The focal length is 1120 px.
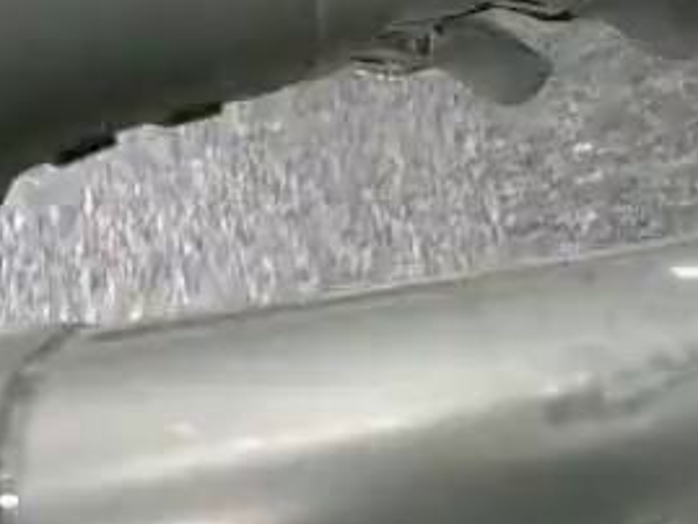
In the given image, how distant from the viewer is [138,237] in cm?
94.7

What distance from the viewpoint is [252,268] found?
897 millimetres

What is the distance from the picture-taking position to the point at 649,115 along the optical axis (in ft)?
2.62

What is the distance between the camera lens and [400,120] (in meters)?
0.89

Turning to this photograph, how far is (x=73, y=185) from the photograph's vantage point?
0.99m

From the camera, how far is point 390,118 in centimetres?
88.9

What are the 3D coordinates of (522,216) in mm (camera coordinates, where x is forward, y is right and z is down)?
(812, 127, -33)

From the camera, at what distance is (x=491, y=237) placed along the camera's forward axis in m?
0.82

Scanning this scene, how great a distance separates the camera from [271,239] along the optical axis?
0.90 metres

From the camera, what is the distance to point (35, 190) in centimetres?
100.4
